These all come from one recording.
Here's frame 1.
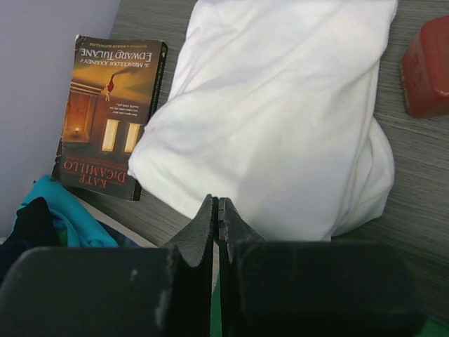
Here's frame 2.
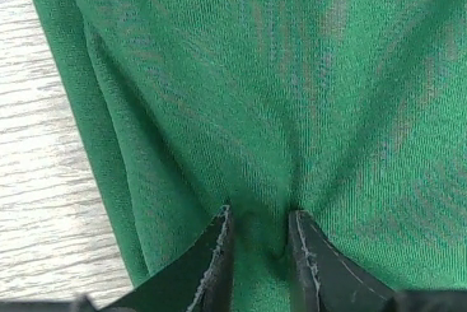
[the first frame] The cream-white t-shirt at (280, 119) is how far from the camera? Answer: Its depth is about 252 millimeters.
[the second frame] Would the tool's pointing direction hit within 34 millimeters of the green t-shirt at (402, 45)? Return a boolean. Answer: False
